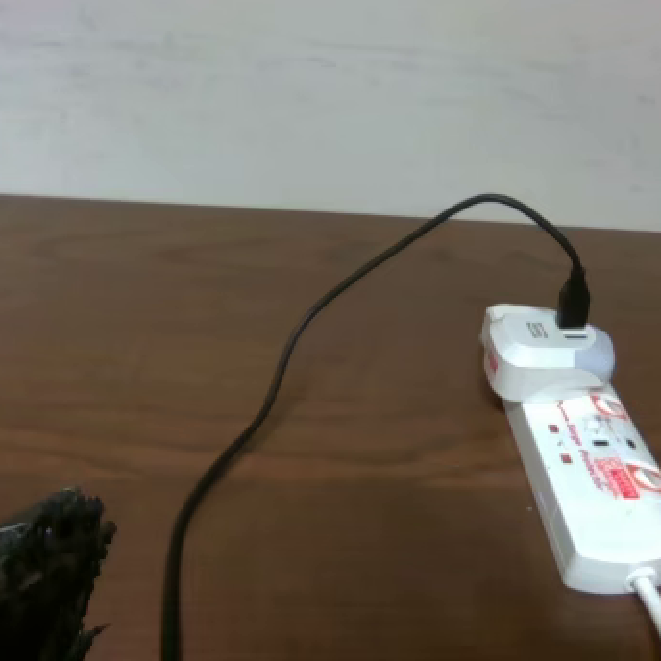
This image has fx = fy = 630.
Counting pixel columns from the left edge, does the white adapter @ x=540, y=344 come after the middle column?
yes
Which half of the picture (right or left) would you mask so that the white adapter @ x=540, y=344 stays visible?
left
